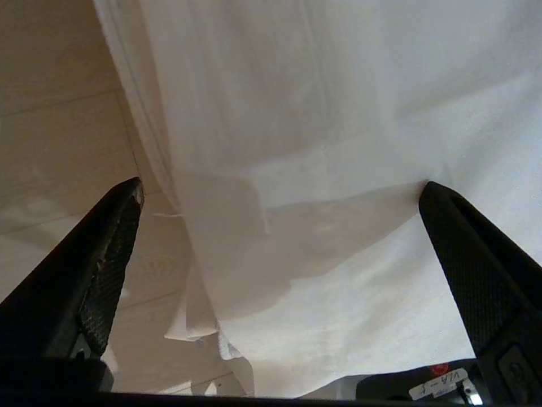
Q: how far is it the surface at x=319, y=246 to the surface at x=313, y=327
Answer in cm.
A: about 4.6 cm
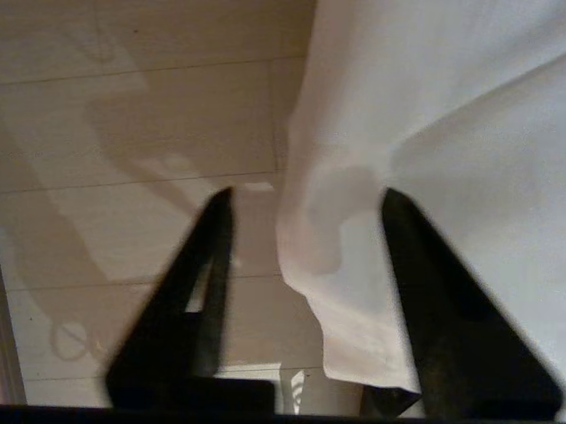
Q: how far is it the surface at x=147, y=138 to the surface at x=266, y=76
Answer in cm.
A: about 24.9 cm
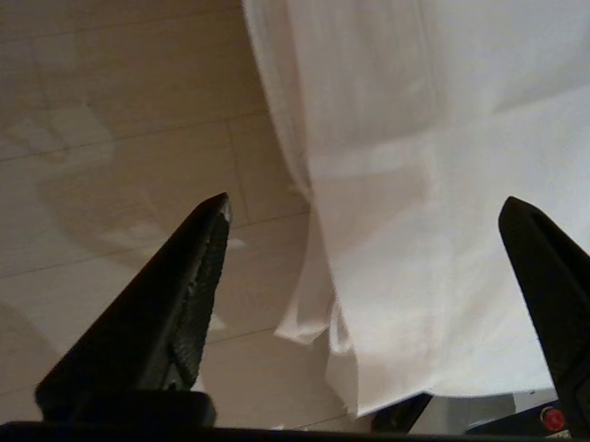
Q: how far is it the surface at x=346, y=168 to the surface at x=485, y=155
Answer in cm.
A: about 5.0 cm
